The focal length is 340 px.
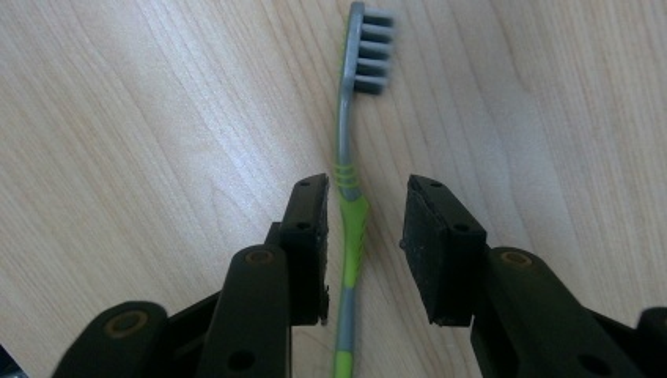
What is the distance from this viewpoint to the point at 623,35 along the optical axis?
12.6cm

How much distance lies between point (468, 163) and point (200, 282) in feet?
0.408

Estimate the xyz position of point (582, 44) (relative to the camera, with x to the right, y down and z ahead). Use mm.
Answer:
(94, -54, 127)

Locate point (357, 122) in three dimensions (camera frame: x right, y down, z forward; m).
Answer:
(0.010, -0.026, 0.133)

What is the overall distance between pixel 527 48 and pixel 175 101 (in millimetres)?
135

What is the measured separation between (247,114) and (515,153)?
0.351 feet

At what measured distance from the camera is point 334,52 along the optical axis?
0.415 feet

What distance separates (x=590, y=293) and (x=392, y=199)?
10.1 cm

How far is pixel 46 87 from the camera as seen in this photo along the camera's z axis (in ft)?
0.421

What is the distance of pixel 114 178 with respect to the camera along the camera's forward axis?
5.41 inches

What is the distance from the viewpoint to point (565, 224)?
0.144m

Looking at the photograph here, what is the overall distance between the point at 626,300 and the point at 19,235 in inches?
10.50

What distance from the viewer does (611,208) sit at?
0.143 meters

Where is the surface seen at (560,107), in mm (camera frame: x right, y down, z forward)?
(89, -32, 132)

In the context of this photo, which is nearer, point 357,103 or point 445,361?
point 357,103

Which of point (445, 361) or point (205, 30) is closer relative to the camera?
point (205, 30)

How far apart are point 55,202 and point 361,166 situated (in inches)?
4.98

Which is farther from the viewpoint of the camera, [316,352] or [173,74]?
[316,352]

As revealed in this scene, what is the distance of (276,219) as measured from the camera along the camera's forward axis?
143 millimetres

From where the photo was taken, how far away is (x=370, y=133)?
0.134m

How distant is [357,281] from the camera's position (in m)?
0.150
